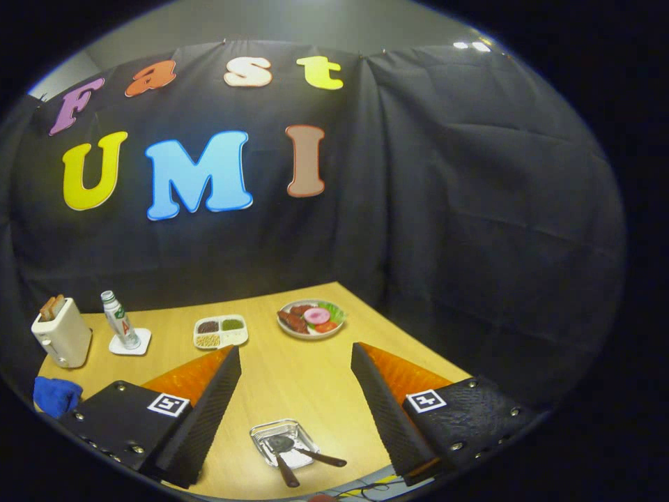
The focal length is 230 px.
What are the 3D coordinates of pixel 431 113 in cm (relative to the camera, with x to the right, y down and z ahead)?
(36.8, -55.0, 60.8)

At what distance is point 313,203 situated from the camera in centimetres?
83.7

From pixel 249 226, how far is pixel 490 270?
0.810 metres

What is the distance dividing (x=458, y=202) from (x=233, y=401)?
0.844 m

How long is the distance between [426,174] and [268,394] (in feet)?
2.770

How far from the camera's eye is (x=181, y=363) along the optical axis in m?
0.400

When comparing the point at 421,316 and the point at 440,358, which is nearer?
the point at 440,358

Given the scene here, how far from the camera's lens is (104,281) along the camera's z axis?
49.1 centimetres

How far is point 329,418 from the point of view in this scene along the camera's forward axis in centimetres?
30.0

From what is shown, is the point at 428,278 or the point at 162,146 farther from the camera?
the point at 428,278

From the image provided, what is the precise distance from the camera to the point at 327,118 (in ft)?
2.494

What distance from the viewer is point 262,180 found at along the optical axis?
71.6cm

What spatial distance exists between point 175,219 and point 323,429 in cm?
76.6

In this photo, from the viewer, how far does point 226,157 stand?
2.067ft

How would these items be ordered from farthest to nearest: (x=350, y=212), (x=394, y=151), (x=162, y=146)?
(x=350, y=212) → (x=394, y=151) → (x=162, y=146)

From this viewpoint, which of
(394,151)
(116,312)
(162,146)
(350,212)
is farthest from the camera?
(350,212)

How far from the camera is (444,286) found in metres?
0.721

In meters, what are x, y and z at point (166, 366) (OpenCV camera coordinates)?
(-0.395, 0.324, 0.372)

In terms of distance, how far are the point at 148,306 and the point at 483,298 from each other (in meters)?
1.167

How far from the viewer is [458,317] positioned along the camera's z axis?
2.231 feet

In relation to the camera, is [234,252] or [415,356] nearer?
[415,356]

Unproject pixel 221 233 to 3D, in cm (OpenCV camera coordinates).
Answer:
(-37.6, -7.2, 69.7)

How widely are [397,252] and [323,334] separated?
0.465 meters
